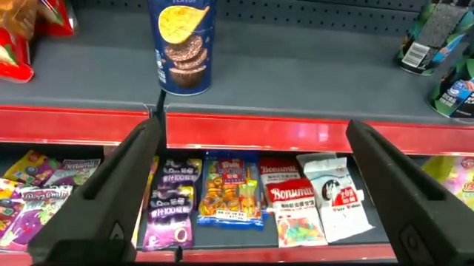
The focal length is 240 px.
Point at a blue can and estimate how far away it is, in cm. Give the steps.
Pixel: (182, 44)
Edges: (155, 48), (212, 48)
Size in the image = 212 - 155 = 57 px
Actual size ~ 5.9 cm
Depth = focal length * actual size / size in the image = 240 * 5.9 / 57 = 24.8 cm
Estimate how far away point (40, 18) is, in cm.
34.0
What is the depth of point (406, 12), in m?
0.574
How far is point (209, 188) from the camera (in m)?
0.631
